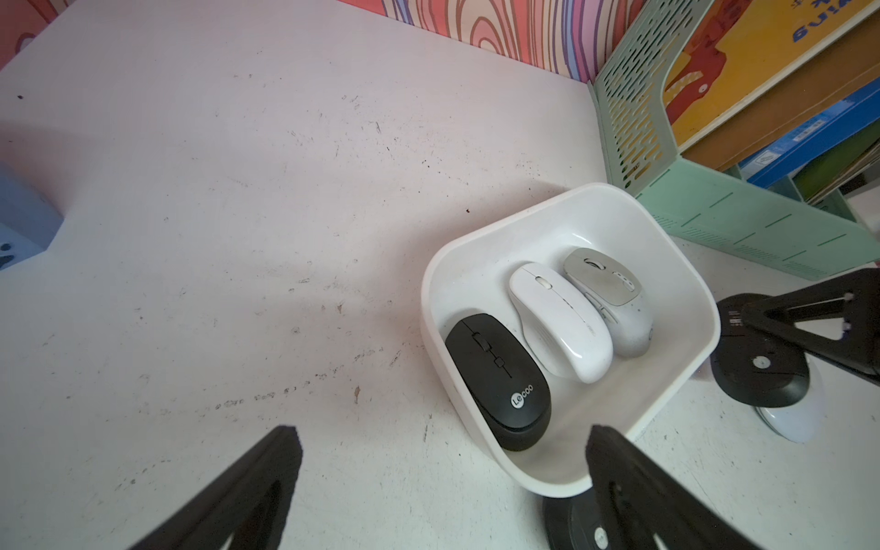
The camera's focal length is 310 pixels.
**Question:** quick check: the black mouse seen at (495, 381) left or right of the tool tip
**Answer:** Right

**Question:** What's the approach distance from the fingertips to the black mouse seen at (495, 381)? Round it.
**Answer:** ~0.10 metres

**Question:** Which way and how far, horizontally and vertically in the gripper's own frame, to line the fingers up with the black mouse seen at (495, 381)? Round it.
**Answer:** Right: 0.04 metres; down: 0.08 metres

